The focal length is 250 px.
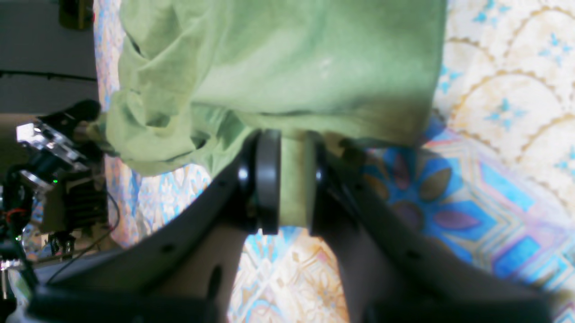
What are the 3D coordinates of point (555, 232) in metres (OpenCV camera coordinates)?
(0.097, 0.026, 0.088)

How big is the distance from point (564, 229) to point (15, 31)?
2.72m

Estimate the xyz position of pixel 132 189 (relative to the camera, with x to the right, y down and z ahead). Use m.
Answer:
(-0.329, 0.057, 0.520)

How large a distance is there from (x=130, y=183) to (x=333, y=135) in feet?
1.79

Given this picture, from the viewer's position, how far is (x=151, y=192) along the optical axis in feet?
1.42

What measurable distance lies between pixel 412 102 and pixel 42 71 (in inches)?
103.43

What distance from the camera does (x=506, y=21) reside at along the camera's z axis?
94mm

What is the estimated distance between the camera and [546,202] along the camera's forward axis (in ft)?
0.29

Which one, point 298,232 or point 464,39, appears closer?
point 464,39

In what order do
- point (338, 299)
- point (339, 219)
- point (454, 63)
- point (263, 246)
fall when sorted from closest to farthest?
point (339, 219) → point (454, 63) → point (338, 299) → point (263, 246)

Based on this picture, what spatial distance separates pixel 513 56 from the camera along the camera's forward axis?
0.09 metres

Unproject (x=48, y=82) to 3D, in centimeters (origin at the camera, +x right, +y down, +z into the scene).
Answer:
(-180.5, -60.1, 182.5)

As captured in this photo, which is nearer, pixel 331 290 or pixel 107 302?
pixel 107 302

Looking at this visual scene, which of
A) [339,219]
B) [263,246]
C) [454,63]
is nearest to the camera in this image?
[339,219]

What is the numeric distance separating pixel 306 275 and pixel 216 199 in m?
0.13

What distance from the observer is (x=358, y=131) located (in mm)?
120

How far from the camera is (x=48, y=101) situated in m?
1.85

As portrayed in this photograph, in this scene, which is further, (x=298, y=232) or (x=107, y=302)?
(x=298, y=232)

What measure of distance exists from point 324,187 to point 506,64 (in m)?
0.09

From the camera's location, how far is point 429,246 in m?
0.06

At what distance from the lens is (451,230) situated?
111mm

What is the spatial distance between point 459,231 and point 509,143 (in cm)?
4.2

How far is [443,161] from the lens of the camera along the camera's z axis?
11.2 centimetres
